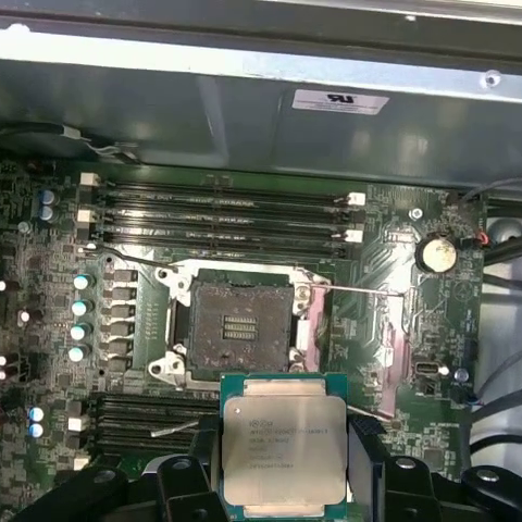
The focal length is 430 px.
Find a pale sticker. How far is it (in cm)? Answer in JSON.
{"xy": [309, 100], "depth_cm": 14.3}
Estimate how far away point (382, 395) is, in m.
0.26
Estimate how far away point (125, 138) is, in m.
0.21
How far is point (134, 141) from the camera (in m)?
0.22
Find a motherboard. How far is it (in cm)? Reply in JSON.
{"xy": [143, 283], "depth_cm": 25.2}
